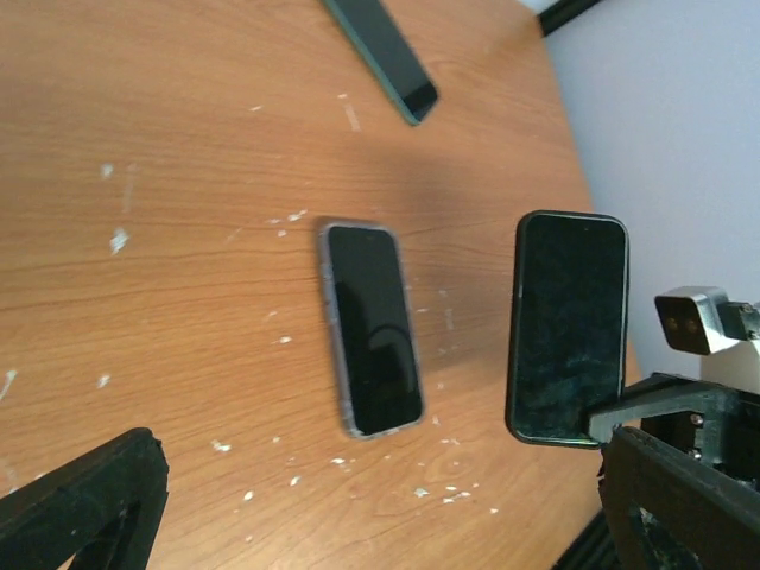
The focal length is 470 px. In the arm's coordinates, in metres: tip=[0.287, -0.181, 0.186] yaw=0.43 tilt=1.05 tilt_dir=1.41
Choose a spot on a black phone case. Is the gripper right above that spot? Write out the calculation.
Black phone case: at (526, 219)
Going straight down, the gripper lands at: (122, 462)
Gap right in the picture ≈ 0.186 m
Gap up in the picture ≈ 0.151 m
Picture right, in the arm's axes = (cos(yaw), sin(yaw)) = (cos(0.43), sin(0.43)) = (0.909, 0.417)
Picture up, in the arm's axes = (-sin(yaw), cos(yaw)) = (-0.417, 0.909)
Move = gap right · picture right + gap up · picture up = 0.186 · (0.909, 0.417) + 0.151 · (-0.417, 0.909) = (0.106, 0.215) m
Goal = tip + move = (0.287, -0.181) + (0.106, 0.215) = (0.393, 0.034) m
Length of the move = √(0.106² + 0.215²) = 0.240 m
Lined up (within 0.02 m)? 0.240 ≥ 0.02, so no
